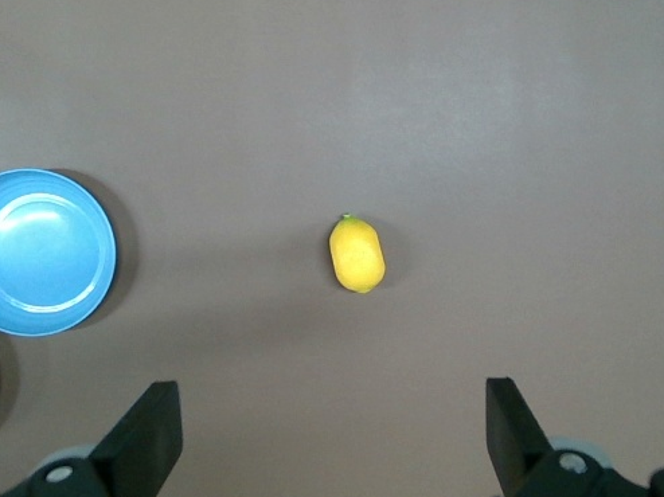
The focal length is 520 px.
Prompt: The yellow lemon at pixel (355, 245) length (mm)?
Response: 93

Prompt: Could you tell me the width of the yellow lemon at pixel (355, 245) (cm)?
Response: 5.4

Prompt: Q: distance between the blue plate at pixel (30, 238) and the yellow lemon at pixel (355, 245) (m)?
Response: 0.391

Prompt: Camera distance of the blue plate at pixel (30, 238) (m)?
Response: 0.614

